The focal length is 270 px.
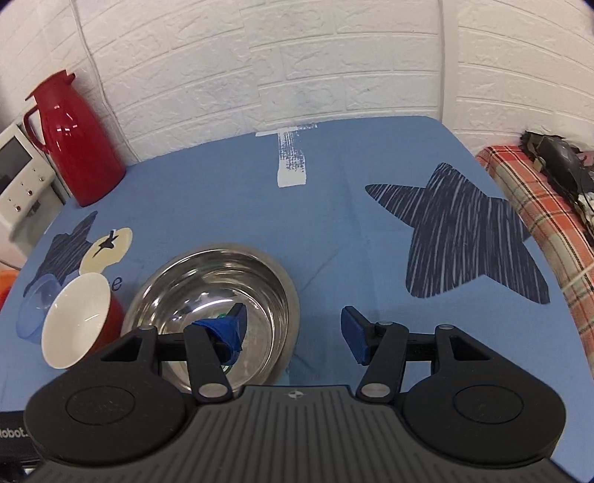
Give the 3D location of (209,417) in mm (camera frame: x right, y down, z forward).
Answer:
(-18, 36, 47)

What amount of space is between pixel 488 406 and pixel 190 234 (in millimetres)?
334

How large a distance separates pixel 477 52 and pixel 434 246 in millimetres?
436

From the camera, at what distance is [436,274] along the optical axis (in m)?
0.226

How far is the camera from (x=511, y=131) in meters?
0.458

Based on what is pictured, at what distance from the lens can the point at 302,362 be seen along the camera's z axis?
19.6 cm

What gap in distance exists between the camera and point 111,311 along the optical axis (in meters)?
0.197

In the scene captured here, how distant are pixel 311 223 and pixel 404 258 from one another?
10.6cm

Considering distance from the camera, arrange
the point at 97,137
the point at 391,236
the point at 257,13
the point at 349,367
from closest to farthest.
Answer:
1. the point at 349,367
2. the point at 391,236
3. the point at 257,13
4. the point at 97,137

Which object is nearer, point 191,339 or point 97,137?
point 191,339

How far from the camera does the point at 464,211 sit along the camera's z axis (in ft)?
0.892

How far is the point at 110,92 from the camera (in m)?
0.420

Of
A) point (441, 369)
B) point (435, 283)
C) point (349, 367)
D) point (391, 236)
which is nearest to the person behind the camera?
point (441, 369)

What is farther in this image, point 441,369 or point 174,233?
point 174,233

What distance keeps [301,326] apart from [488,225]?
22.5cm

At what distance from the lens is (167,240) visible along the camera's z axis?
32.6 centimetres

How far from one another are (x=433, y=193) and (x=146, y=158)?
57.6 cm

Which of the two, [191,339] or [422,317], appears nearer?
[191,339]

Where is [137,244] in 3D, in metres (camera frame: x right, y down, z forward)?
(-0.217, 0.003, 0.333)

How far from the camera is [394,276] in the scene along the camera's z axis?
0.770 ft

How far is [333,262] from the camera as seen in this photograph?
0.258 m

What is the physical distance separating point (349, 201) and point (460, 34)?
0.412 metres

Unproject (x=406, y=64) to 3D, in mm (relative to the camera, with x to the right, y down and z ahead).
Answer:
(198, -321, 398)
